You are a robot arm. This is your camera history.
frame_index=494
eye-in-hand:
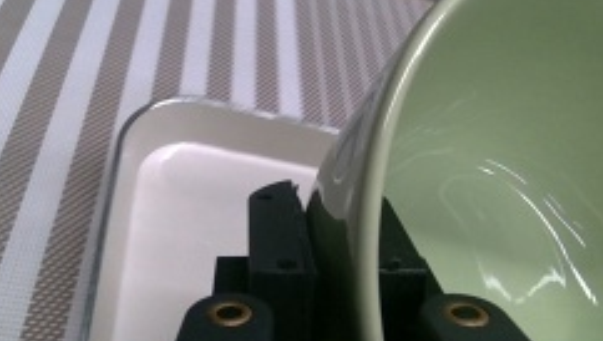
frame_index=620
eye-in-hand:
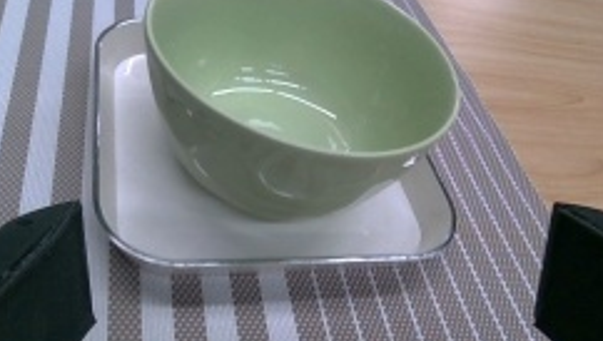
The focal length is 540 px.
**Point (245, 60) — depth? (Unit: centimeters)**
25.8

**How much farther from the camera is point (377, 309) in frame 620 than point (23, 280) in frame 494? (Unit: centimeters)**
6.2

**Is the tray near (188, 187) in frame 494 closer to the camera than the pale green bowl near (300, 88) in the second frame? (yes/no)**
Yes

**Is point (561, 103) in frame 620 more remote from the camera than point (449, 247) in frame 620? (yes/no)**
Yes

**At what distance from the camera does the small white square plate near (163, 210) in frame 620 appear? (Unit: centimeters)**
21.8

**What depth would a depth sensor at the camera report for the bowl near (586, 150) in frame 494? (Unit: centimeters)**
17.4

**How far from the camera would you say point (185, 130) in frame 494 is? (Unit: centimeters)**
20.4

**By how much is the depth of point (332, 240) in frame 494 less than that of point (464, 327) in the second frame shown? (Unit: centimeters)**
13.7

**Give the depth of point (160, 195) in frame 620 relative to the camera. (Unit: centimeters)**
22.3

